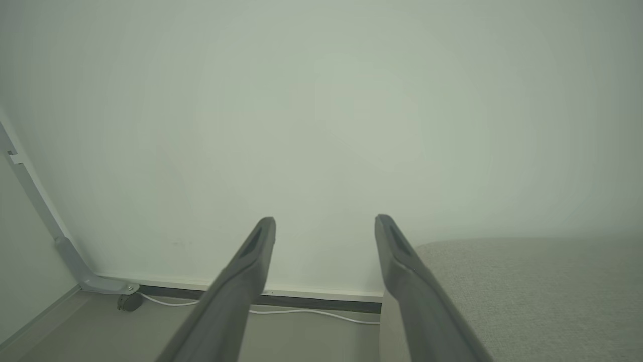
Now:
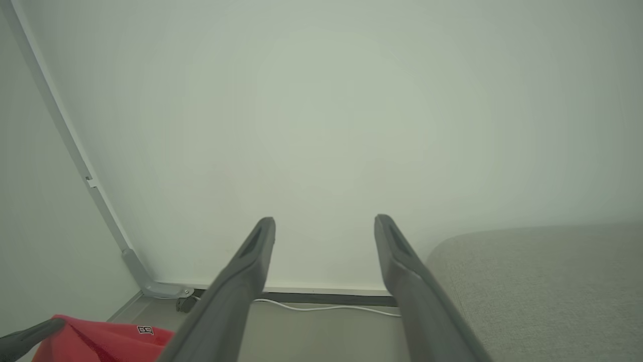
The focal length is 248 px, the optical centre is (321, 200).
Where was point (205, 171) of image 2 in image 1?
[148, 153]
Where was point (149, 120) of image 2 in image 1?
[81, 88]
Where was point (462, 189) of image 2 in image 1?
[437, 192]
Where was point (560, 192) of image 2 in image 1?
[540, 201]
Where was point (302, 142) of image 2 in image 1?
[261, 126]
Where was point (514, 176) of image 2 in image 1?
[494, 181]
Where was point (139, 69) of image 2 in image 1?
[68, 24]
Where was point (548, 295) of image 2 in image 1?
[528, 332]
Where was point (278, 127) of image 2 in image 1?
[233, 106]
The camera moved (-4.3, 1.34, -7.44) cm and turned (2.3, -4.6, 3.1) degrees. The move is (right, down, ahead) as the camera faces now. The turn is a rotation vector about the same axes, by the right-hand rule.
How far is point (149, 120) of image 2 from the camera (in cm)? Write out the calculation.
In image 1: (81, 88)
Lens distortion: too large to triangulate
Estimated depth: about 66.3 cm
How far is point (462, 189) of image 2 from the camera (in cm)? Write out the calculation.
In image 1: (437, 192)
Lens distortion: small
Corrected for the turn = (437, 192) rotated by (-2.3, 4.6, -3.1) degrees = (462, 195)
Parallax in y = 195 - 189 = 6 px, too small to triangulate
Estimated depth: about 57.6 cm
